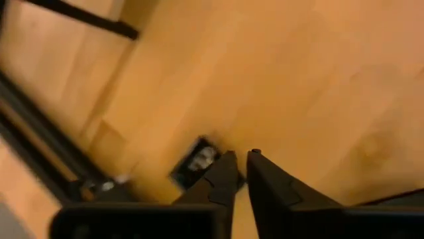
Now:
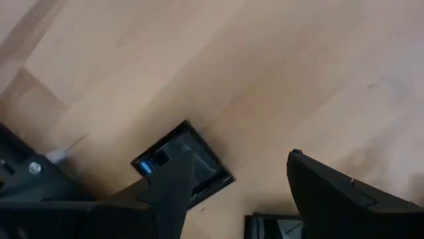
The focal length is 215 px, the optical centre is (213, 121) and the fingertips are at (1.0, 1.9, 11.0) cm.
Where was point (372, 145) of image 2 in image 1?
[381, 128]
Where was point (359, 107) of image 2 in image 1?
[351, 95]
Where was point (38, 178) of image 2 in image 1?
[108, 194]
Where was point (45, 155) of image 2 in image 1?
[114, 177]
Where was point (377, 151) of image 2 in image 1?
[395, 133]
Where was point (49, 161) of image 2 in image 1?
[117, 182]
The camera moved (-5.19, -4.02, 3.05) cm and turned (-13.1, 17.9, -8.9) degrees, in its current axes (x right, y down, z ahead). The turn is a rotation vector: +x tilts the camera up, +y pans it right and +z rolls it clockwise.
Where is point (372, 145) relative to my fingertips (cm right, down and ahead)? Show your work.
In image 1: (381, 128)
Lens distortion: small
Corrected for the turn = (381, 128) rotated by (13.1, -17.9, 8.9) degrees = (293, 98)
Disparity in x = 293 − 372 = -79 px
Pixels from centre = 293 − 213 = 80 px
Depth = (focal length × move right − pixels from centre × move ahead) / disparity = (215 × (-5.19) − 80 × 3.05) / (-79) = (-1115.85 − 244) / (-79) = -1359.85 / (-79) = 17.2 cm
Right of the camera ≈ 12.9 cm
Down from the camera ≈ 1.9 cm
Offset = (right, down, depth) − fingertips = (12.9, 1.9, 17.2) − (1.0, 1.9, 11.0) = (11.9, 0.0, 6.2) cm
Between the fingers? no
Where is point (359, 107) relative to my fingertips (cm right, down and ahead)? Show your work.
In image 1: (351, 95)
Lens distortion: small
Corrected for the turn = (351, 95) rotated by (13.1, -17.9, 8.9) degrees = (279, 65)
Disparity in x = 279 − 359 = -80 px
Pixels from centre = 279 − 213 = 66 px
Depth = (focal length × move right − pixels from centre × move ahead) / disparity = (215 × (-5.19) − 66 × 3.05) / (-80) = (-1115.85 − 201.3) / (-80) = -1317.15 / (-80) = 16.5 cm
Right of the camera = (x − centre x) × depth / focal length = (359 − 213) × 16.5 / 215 = 11.2 cm
Down from the camera = (y − centre y) × depth / focal length = (107 − 121) × 16.5 / 215 = -1.1 cm
Offset = (right, down, depth) − fingertips = (11.2, -1.1, 16.5) − (1.0, 1.9, 11.0) = (10.2, -3.0, 5.5) cm
Between the fingers? no
